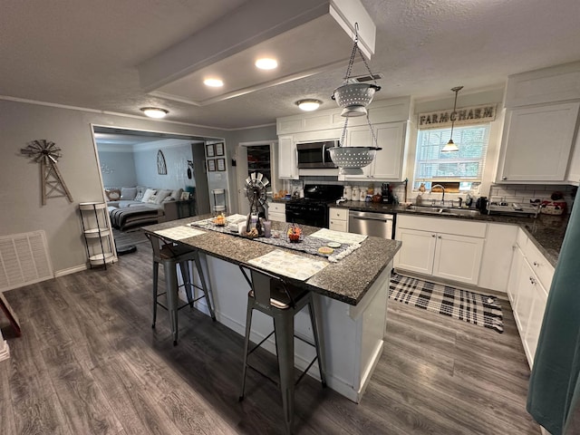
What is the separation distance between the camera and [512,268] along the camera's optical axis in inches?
98.7

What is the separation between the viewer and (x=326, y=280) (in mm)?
1279

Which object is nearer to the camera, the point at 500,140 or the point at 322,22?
the point at 322,22

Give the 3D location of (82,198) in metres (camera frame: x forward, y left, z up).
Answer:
(3.62, 3.14, 0.30)

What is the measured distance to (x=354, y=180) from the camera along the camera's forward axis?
3887 mm

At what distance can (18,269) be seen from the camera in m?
3.15

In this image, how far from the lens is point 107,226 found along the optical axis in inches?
153

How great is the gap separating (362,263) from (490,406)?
4.06 ft

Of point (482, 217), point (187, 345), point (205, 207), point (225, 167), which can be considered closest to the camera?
point (187, 345)

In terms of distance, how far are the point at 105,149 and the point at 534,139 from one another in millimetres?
10494

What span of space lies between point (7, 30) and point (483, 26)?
10.1 ft

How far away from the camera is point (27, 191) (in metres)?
3.15

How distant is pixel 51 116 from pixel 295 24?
3.82 m

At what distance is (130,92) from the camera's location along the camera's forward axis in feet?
9.25

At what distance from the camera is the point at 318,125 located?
3.87m

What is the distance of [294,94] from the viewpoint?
2.95 meters

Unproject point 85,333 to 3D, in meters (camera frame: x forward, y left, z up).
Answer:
(2.24, 1.92, -1.09)

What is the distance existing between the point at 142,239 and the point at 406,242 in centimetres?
510

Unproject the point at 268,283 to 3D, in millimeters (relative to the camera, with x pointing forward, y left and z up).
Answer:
(1311, 117, -361)

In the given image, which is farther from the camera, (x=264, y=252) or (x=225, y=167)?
(x=225, y=167)

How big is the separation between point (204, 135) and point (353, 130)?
3191mm

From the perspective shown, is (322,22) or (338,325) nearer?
(322,22)

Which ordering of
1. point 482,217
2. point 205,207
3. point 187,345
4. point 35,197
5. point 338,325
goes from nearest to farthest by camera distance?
point 338,325, point 187,345, point 482,217, point 35,197, point 205,207
